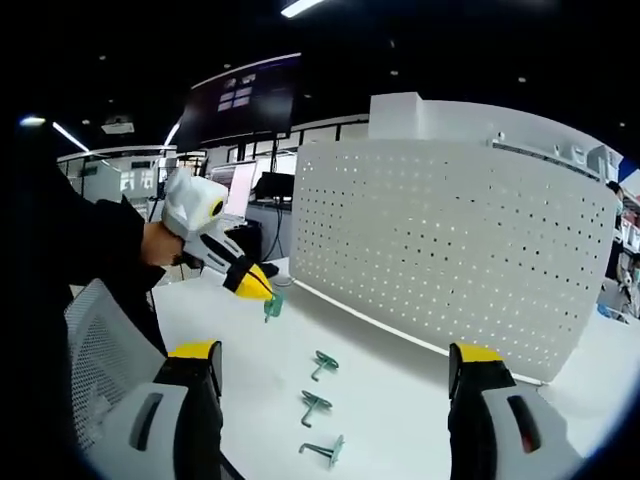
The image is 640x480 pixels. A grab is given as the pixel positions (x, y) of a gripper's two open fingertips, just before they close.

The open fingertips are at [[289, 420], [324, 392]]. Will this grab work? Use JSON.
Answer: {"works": true}

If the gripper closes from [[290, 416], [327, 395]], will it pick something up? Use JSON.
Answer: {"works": true}

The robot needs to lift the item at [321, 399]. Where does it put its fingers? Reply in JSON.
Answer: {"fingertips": [[291, 394], [341, 410]]}

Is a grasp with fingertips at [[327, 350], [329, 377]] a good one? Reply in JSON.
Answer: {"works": true}

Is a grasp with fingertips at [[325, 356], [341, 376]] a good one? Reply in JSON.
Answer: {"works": false, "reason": "slips"}

